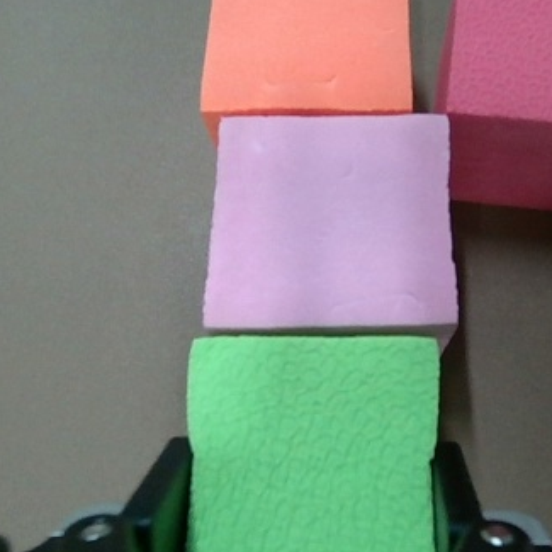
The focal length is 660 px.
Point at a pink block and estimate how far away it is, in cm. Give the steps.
Location: (328, 219)
Opposite edges: (213, 217), (450, 231)
Size in the image = √((450 - 213)² + (231 - 217)²) = 237 px
Real size ≈ 6.1 cm
Distance = focal length × real size / size in the image = 660 × 6.1 / 237 = 17.0 cm
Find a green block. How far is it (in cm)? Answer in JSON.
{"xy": [308, 483], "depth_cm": 14.5}
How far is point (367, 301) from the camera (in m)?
0.163
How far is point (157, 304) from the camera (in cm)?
22.3
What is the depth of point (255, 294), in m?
0.163
